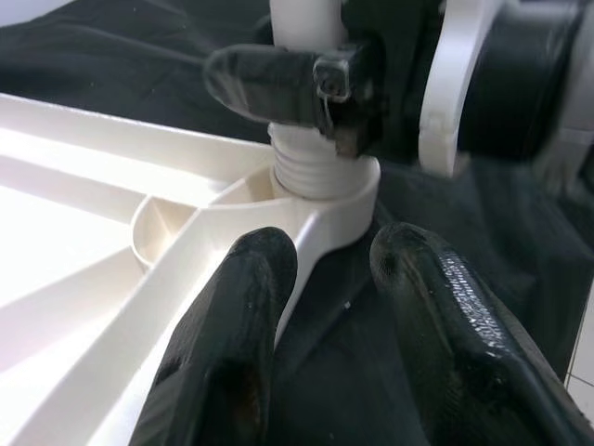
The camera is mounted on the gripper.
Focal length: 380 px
### Tell me how far into the scene the spot at pixel (254, 330) sits, measured from the camera.
approximately 6.2 cm

### i need the depth for the spot at pixel (381, 112)
approximately 10.7 cm

### Camera-to-spot at pixel (135, 317) range?
approximately 14.3 cm

### Depth to the spot at pixel (518, 56), please.
approximately 8.9 cm

### Distance of the spot at pixel (135, 317) relative to the spot at pixel (577, 228)?
approximately 21.7 cm

### I'm trying to figure out if the spot at pixel (577, 228) or the spot at pixel (152, 44) is closer to the camera. Which?
the spot at pixel (577, 228)

### Estimate the distance from the camera to the spot at pixel (525, 268).
approximately 17.7 cm

